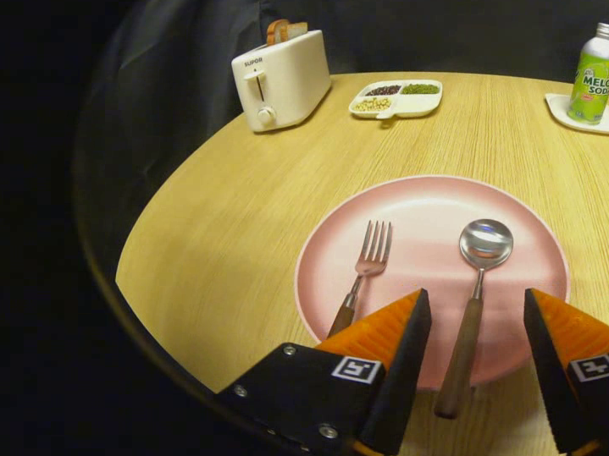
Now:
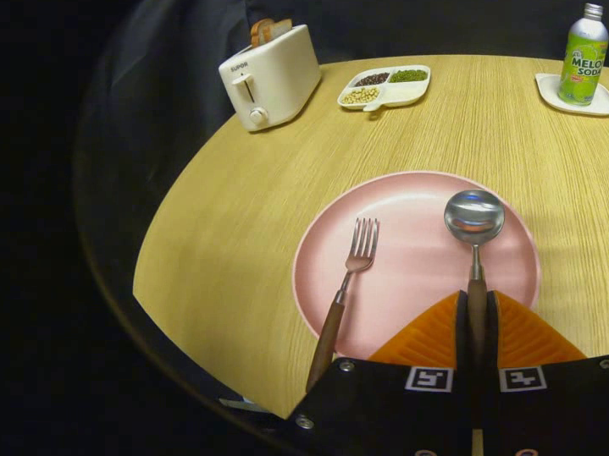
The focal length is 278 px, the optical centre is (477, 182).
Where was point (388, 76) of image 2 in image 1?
[400, 88]
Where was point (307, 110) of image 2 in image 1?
[315, 116]
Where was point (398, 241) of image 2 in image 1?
[412, 245]
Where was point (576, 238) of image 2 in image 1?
[596, 246]
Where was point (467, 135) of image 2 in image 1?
[482, 147]
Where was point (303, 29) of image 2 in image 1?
[318, 34]
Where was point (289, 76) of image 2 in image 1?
[301, 78]
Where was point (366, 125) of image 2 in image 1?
[377, 133]
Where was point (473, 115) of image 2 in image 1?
[486, 128]
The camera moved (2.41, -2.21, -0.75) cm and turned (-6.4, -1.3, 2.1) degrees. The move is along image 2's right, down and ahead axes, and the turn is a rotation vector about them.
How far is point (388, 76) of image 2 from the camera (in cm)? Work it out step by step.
Same point in image 1: (400, 88)
Lens distortion: too large to triangulate
Depth ~ 46.1 cm
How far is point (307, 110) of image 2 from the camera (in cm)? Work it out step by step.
Same point in image 1: (315, 116)
Lens distortion: too large to triangulate
Depth ~ 41.0 cm
